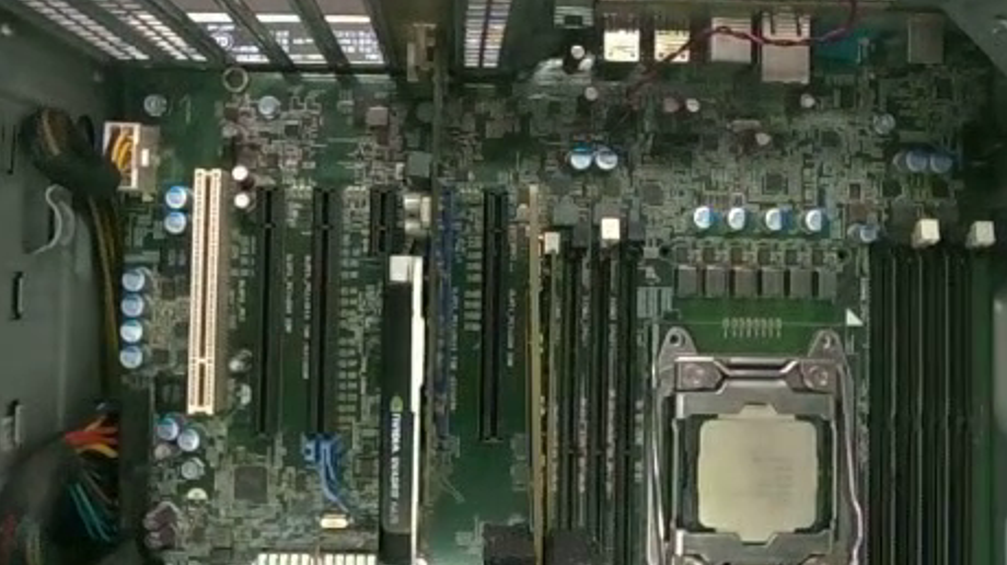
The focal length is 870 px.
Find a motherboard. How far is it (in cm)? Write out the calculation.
Pixel: (653, 309)
Edge pixels: (126, 377), (986, 354)
Apparent size = sqrt((986 - 126)^2 + (377 - 354)^2) = 860 px
True size: about 31.5 cm
Depth = focal length * true size / apparent size = 870 * 31.5 / 860 = 31.9 cm
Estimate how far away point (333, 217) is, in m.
0.31
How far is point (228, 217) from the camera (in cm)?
31.2
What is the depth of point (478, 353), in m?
0.32
